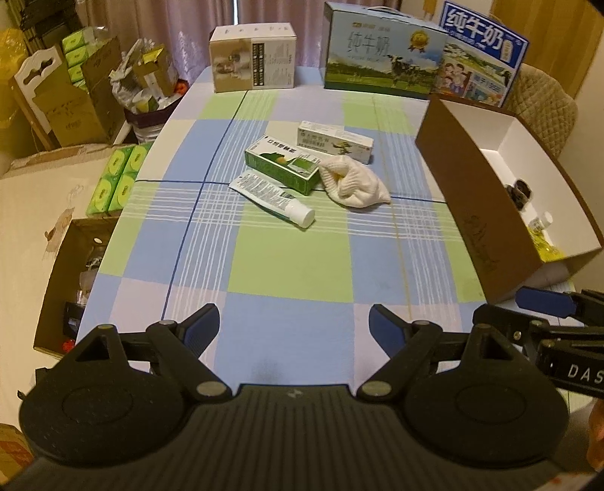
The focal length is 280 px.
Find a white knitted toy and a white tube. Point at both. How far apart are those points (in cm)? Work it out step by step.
White knitted toy: at (349, 181), depth ≈ 36.8 cm
White tube: at (275, 200), depth ≈ 37.7 cm
Offset across the image ≈ 10.2 cm
Depth offset = 37.7 − 36.8 = 0.9 cm
Distance = √(offset across the image² + depth offset²) = √(10.2² + 0.9²) = 10.2 cm
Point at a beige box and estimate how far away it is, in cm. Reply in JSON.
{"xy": [250, 57], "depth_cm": 49.5}
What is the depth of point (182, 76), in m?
1.365
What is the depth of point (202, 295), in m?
0.315
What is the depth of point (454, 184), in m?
0.385
